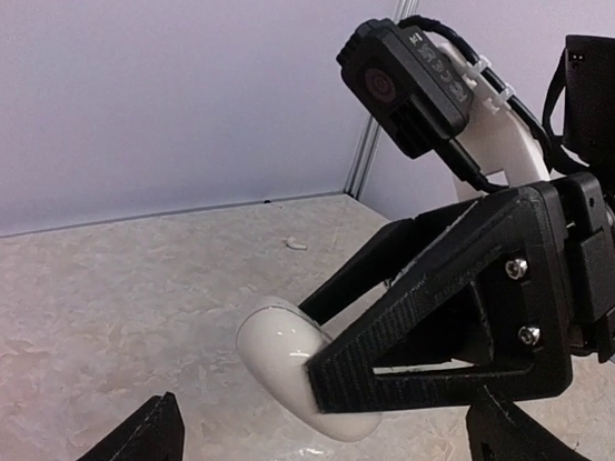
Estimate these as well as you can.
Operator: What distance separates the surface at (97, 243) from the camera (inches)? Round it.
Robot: 18 inches
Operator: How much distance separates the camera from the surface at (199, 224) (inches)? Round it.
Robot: 22 inches
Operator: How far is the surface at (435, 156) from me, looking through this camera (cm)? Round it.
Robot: 77 centimetres
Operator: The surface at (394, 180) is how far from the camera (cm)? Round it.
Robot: 85 centimetres
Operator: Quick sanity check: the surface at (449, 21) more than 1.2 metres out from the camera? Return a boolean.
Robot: false
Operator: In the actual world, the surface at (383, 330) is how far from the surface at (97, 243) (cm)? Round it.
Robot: 47 centimetres
